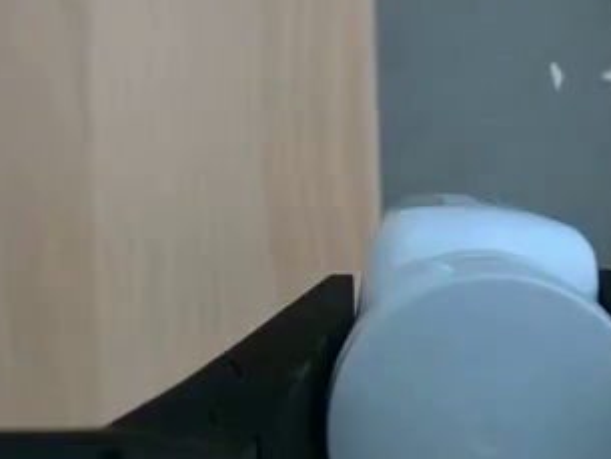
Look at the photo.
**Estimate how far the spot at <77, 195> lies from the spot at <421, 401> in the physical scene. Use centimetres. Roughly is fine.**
It's about 14 centimetres.

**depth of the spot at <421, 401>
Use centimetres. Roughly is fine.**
It's about 7 centimetres away.

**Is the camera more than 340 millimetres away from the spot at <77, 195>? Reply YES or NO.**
NO

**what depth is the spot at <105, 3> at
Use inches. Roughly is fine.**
Depth: 7 inches.

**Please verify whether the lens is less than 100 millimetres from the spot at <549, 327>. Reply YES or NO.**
YES

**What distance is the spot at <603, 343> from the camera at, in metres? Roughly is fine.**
Its depth is about 0.07 metres.

